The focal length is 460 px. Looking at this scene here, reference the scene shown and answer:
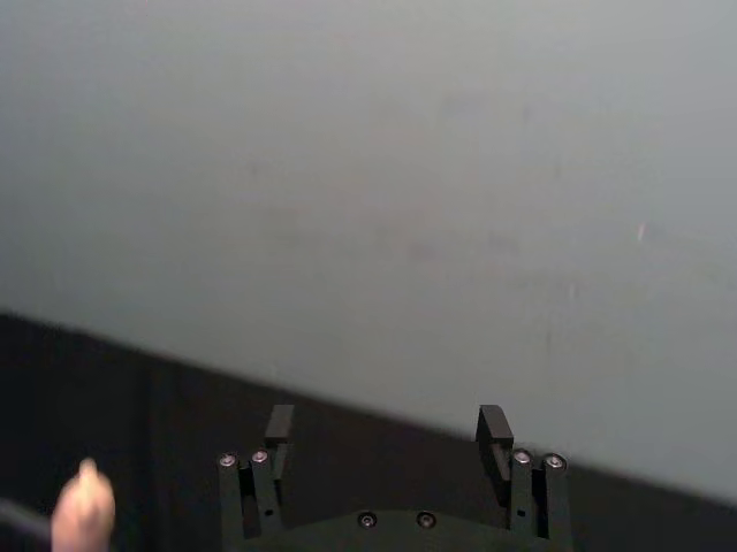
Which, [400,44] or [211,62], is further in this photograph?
[211,62]

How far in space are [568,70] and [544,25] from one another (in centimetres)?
3.4

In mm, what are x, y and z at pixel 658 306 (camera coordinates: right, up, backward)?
(219, -23, -337)

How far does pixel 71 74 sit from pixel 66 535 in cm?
44.2

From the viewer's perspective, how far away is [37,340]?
512 mm

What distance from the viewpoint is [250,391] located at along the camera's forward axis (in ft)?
1.48

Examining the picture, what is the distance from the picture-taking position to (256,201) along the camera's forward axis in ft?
1.36

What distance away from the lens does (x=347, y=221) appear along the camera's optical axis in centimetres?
39.2

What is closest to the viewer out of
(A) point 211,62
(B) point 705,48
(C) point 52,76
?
(B) point 705,48

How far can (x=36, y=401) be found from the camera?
1.371 feet

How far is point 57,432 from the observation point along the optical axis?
384 mm

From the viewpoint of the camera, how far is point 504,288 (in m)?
0.37

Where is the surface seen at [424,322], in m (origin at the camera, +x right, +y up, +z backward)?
(0.051, -0.041, -0.401)

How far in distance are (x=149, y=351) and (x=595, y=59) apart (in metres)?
0.51

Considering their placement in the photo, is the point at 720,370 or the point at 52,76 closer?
the point at 720,370

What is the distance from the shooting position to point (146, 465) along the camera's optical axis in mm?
359

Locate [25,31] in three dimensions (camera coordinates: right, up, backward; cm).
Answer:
(-32.4, 23.4, -42.9)

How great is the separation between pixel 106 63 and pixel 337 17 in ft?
0.76

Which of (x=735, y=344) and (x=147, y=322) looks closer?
(x=735, y=344)

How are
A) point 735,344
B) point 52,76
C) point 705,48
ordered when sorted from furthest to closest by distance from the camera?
point 52,76 → point 735,344 → point 705,48

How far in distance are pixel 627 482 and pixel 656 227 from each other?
210 millimetres

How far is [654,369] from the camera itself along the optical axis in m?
0.35

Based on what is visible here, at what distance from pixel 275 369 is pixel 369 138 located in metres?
0.25
